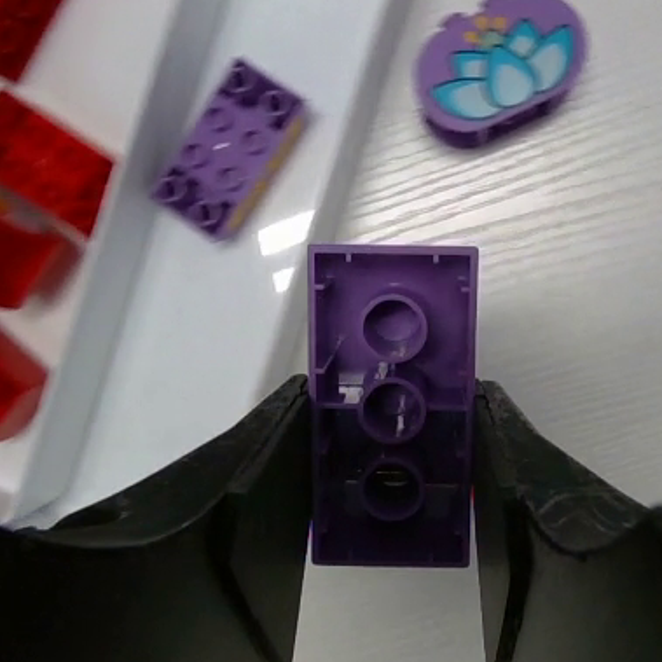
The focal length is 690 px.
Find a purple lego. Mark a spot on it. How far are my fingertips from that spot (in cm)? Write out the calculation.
Where the fingertips would meet: pixel (395, 394), depth ≈ 14.9 cm
Purple lego: pixel (392, 310), depth ≈ 13.2 cm
Forward = object depth − fingertip depth = 13.2 − 14.9 = -1.7 cm
Right of the fingertips ≈ 0.0 cm
Down from the fingertips ≈ -1.8 cm
Distance = √(forward² + right² + down²) = √((-1.7)² + 0.0² + (-1.8)²) = 2.5 cm
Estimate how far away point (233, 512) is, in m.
0.080
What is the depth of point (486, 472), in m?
0.106
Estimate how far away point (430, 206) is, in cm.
27.5
